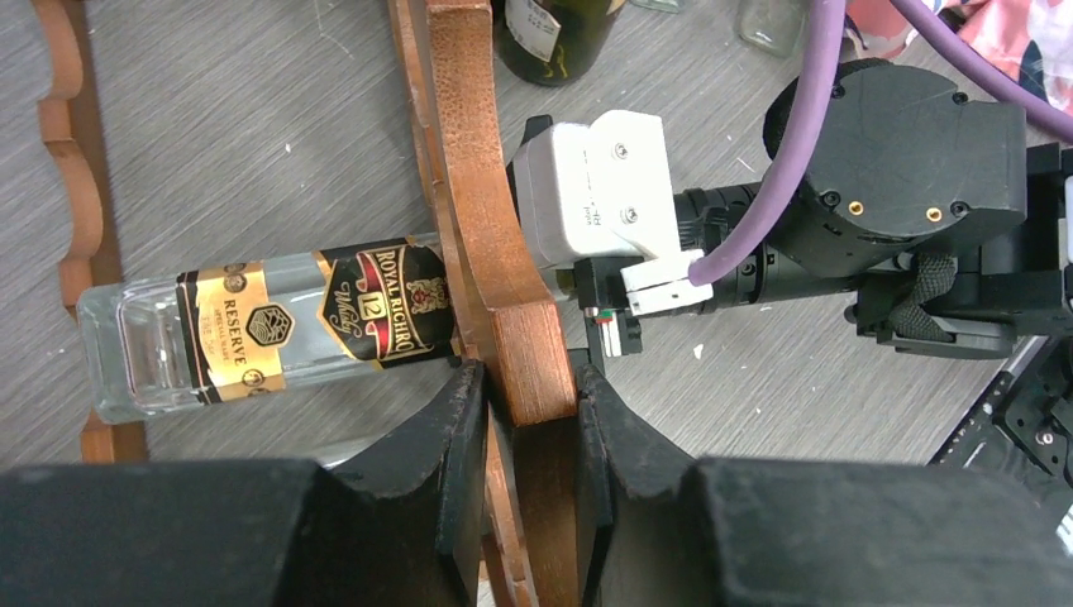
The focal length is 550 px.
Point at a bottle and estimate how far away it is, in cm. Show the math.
Location: (225, 334)
Endpoints: (256, 262), (279, 391)
Size in pixels = √((279 − 256)² + (391 − 262)²) = 131 px
True size ≈ 6.6 cm
Distance = focal length × true size ÷ size in pixels = 550 × 6.6 ÷ 131 = 27.7 cm
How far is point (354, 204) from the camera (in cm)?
37.2
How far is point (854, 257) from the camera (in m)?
0.18
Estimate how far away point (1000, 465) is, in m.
0.43
